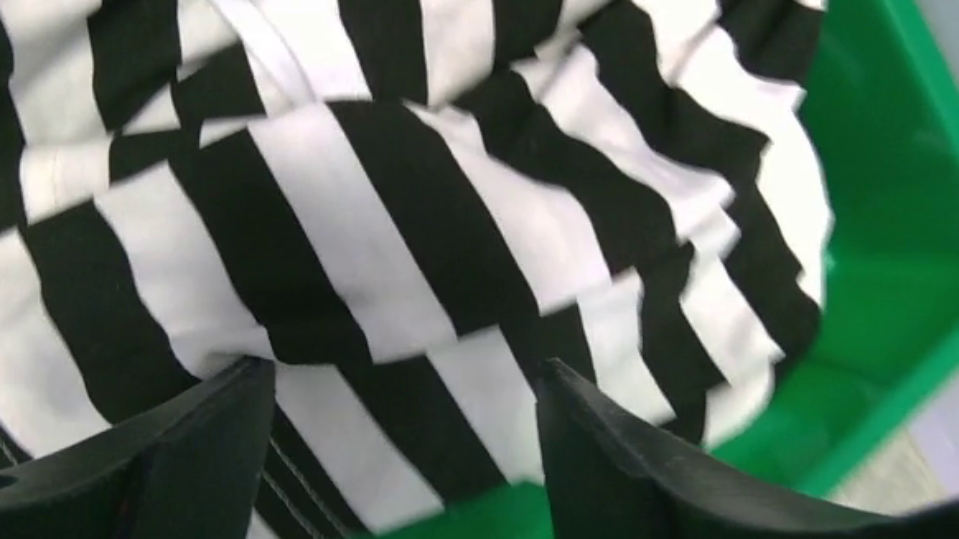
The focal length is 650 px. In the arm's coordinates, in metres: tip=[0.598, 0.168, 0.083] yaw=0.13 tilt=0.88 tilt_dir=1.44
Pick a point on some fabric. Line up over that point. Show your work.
Fabric: at (407, 149)
Going straight down, the gripper lands at: (399, 368)
Offset right in the picture: about 0.001 m
Offset up in the picture: about 0.050 m
Picture right, in the arm's axes = (cos(yaw), sin(yaw)) = (cos(0.13), sin(0.13)) = (0.992, 0.130)
Picture up, in the arm's axes = (-sin(yaw), cos(yaw)) = (-0.130, 0.992)
Move = offset right * picture right + offset up * picture up = 0.001 * (0.992, 0.130) + 0.050 * (-0.130, 0.992) = (-0.006, 0.050) m
Target = tip + move = (0.598, 0.168) + (-0.006, 0.050) = (0.592, 0.218) m
Distance to move = sqrt((-0.006)^2 + 0.050^2) = 0.050 m
Lined up already (within 0.02 m)? 0.050 >= 0.02, so no
